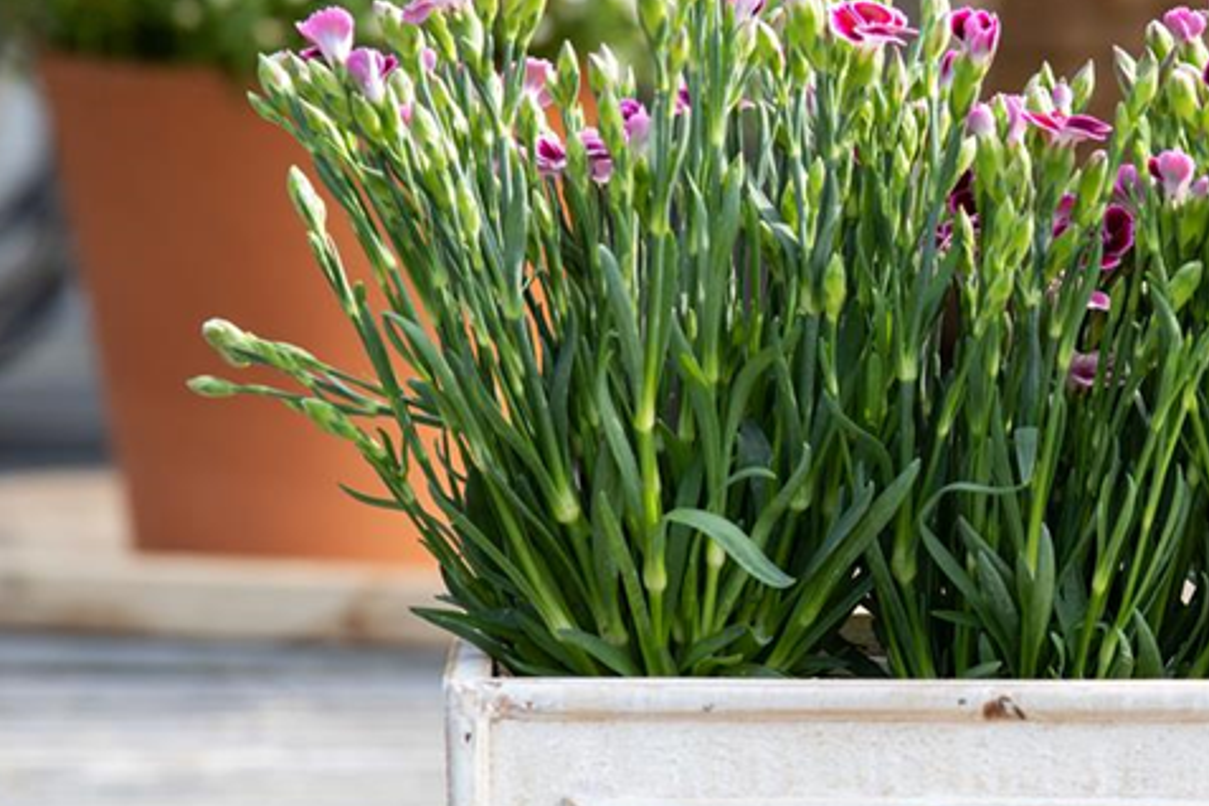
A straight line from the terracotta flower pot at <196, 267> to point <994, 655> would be 640 mm long.
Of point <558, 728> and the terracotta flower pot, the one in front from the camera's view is point <558, 728>.
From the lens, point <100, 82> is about 1581 mm away.
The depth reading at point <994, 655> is 997 mm.
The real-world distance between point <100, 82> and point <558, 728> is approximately 667 mm.
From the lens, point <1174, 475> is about 1001 mm away.
